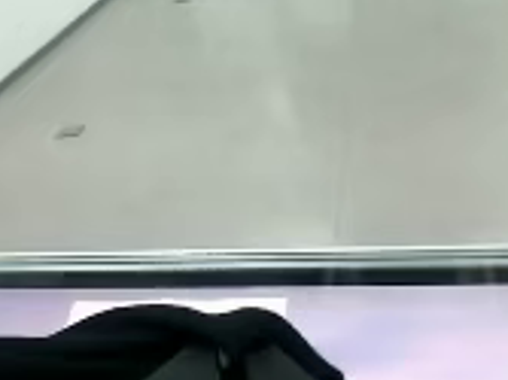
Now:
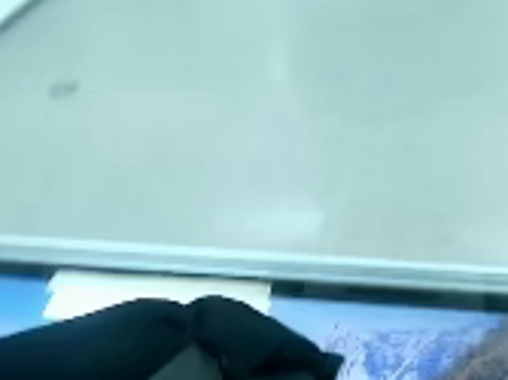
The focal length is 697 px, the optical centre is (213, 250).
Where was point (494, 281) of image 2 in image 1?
[506, 256]
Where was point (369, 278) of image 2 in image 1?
[384, 267]
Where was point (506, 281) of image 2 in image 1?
out of view
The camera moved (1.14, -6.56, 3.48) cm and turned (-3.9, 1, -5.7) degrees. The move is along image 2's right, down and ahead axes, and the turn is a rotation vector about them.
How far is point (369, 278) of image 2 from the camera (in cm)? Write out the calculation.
In image 1: (384, 267)
Lens distortion: small
Without the rotation = (384, 267) rotated by (3.9, -1, 5.7) degrees = (371, 236)
Parallax in y = 236 - 278 = -42 px
Pixels from centre = 236 - 250 = -14 px
Depth = (focal length * move down - pixels from centre * move ahead) / parallax = (697 * (-6.56) - (-14) * 3.48) / (-42) = (-4572.32 - (-48.72)) / (-42) = -4523.6 / (-42) = 107.7 cm
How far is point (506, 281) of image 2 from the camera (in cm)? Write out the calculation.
In image 1: out of view, so can't triangulate
Depth by eye ~ 104.5 cm
